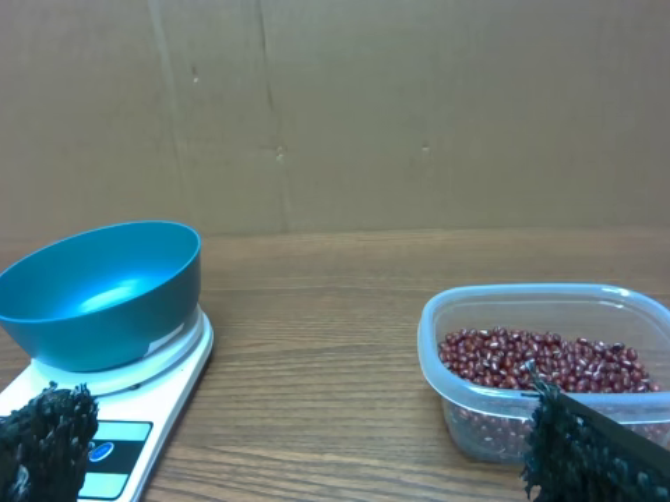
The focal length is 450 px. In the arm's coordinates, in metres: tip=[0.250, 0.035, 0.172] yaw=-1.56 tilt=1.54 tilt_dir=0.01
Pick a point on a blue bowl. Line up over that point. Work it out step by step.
Blue bowl: at (99, 293)
Going straight down, the gripper lands: below the image
Gap right in the image ≈ -0.228 m
Gap up in the image ≈ 0.301 m
Image right, in the arm's axes = (cos(yaw), sin(yaw)) = (cos(-1.56), sin(-1.56)) = (0.011, -1.000)
Image up, in the arm's axes = (-sin(yaw), cos(yaw)) = (1.000, 0.011)
Move = gap right × image right + gap up × image up = -0.228 × (0.011, -1.000) + 0.301 × (1.000, 0.011) = (0.298, 0.231) m
New position = tip + move = (0.250, 0.035) + (0.298, 0.231) = (0.548, 0.266) m
Length of the move = √(0.298² + 0.231²) = 0.377 m
Lined up before the move (within 0.02 m)? 0.377 ≥ 0.02, so no
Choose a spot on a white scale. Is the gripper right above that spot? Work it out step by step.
White scale: at (143, 391)
Going straight down, the gripper lands: below the image
Gap right in the image ≈ -0.150 m
Gap up in the image ≈ 0.190 m
Image right, in the arm's axes = (cos(yaw), sin(yaw)) = (cos(-1.56), sin(-1.56)) = (0.011, -1.000)
Image up, in the arm's axes = (-sin(yaw), cos(yaw)) = (1.000, 0.011)
Move = gap right × image right + gap up × image up = -0.150 × (0.011, -1.000) + 0.190 × (1.000, 0.011) = (0.188, 0.152) m
New position = tip + move = (0.250, 0.035) + (0.188, 0.152) = (0.438, 0.187) m
Length of the move = √(0.188² + 0.152²) = 0.242 m
Lined up (within 0.02 m)? 0.242 ≥ 0.02, so no
